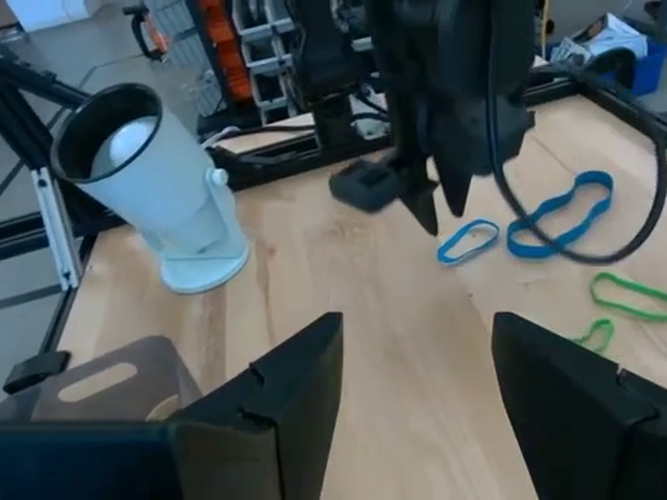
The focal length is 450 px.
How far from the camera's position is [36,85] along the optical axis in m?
0.528

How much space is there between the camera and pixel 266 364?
7.7 cm

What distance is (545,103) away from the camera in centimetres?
63.3

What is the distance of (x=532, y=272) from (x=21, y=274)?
230.3 cm

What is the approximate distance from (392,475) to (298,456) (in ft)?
0.910

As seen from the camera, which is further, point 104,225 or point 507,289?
point 104,225

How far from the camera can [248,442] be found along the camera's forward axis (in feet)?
0.164

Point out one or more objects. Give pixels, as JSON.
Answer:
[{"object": "black cable", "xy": [662, 175]}]

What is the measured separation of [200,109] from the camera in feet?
9.126

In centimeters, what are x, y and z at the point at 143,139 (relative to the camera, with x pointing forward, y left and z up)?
(39.9, 16.0, 9.4)

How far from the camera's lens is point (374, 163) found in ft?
1.087

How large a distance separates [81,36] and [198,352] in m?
6.265

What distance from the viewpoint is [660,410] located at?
57mm

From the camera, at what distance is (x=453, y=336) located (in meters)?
0.382

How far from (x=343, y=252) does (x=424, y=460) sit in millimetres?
242

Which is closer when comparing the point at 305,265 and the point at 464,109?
the point at 464,109

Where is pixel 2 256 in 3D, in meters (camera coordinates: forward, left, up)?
(0.674, 0.464, -0.009)
